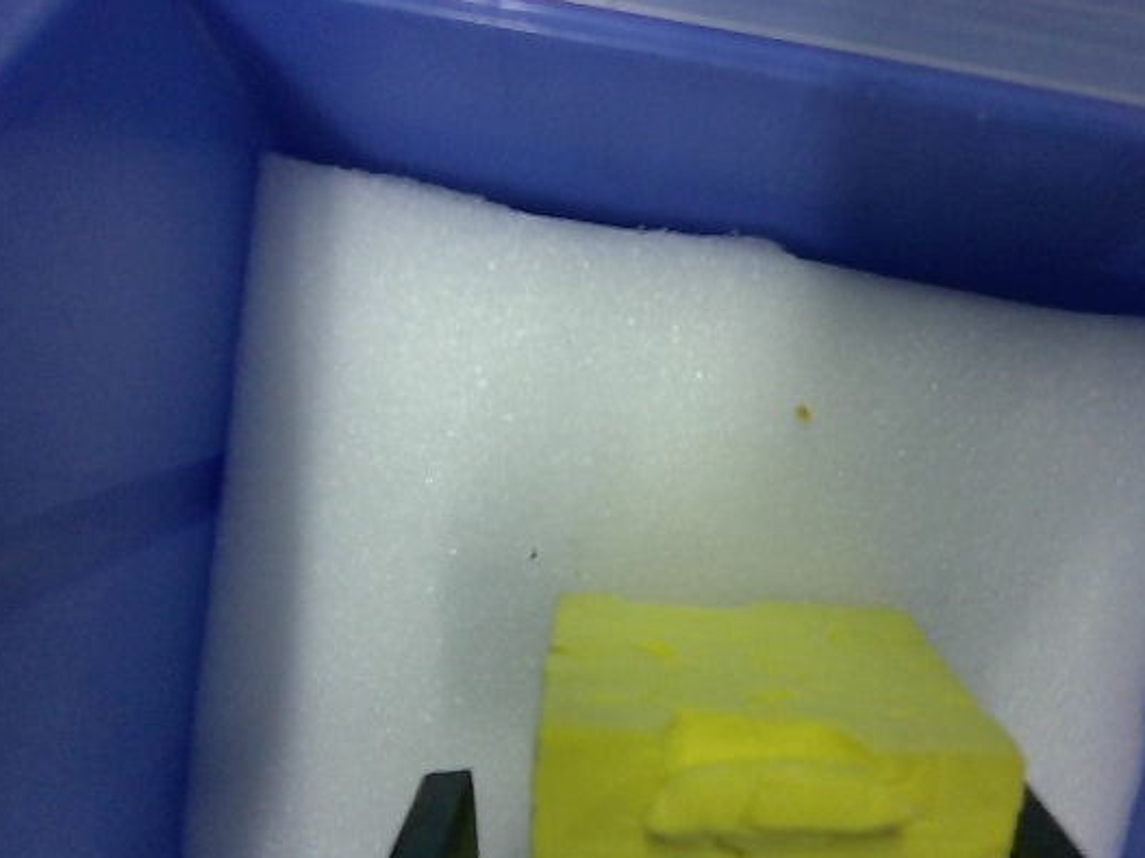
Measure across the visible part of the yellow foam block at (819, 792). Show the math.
Real size ≈ 6.1 cm
Edges: (532, 780), (1023, 802)
Size in the image = √((1023 − 532)² + (802 − 780)²) = 491 px
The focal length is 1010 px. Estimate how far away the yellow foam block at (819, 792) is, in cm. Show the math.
Depth = focal length × real size ÷ size in the image = 1010 × 6.1 ÷ 491 = 12.5 cm
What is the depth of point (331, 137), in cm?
16.9
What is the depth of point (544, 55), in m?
0.14
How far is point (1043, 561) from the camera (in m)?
0.18
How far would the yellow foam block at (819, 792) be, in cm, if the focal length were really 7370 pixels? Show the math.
Depth = focal length × real size ÷ size in the image = 7370 × 6.1 ÷ 491 = 91.6 cm
